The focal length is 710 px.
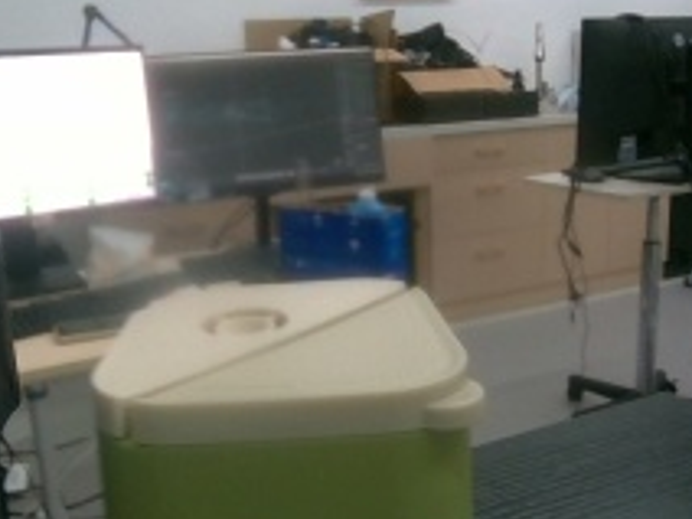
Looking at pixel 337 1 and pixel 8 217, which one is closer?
pixel 8 217

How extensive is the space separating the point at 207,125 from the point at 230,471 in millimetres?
1505

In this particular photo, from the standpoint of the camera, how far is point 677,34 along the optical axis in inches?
71.72

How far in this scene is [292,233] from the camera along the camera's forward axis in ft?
4.678

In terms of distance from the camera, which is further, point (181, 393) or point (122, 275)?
point (122, 275)

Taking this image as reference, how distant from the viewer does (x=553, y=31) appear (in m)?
3.530

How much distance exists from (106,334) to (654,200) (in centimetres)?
144.8

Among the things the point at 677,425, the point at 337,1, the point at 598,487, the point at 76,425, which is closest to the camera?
the point at 598,487

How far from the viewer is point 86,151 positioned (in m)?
1.471

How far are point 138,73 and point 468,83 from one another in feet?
5.772

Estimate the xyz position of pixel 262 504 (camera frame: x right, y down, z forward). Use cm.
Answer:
(-1.2, 3.5, 10.2)

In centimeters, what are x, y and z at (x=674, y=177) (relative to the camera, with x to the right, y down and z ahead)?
(82.8, -21.0, 186.5)

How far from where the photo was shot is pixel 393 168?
2.752m

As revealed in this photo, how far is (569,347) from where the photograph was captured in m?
2.801

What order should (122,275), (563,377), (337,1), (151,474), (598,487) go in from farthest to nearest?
(337,1)
(563,377)
(122,275)
(598,487)
(151,474)

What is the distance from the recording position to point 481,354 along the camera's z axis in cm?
276.0

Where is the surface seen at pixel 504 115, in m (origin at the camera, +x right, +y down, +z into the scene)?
(0.654, -0.603, 2.997)

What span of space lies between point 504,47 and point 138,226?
2.424m

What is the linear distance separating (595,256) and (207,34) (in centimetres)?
192.0

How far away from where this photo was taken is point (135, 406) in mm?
101

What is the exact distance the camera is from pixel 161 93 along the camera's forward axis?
150.2 cm

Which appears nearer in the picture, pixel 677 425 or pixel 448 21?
pixel 677 425

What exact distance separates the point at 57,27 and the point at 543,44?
228.0cm
